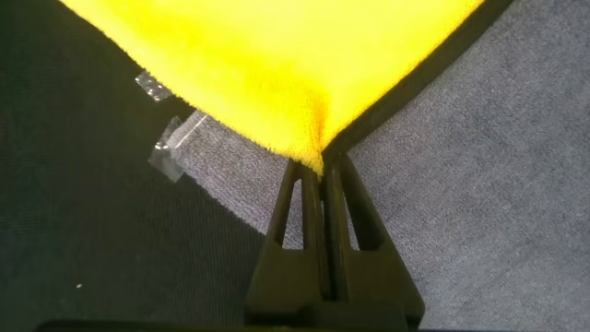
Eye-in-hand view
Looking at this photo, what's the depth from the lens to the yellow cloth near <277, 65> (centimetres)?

13.4 cm

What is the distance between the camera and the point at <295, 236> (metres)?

0.150 m

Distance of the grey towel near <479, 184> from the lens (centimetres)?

14.9 cm

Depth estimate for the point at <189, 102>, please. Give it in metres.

0.136 m

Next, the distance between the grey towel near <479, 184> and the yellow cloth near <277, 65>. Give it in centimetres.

11.6 cm

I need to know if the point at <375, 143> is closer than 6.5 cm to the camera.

no

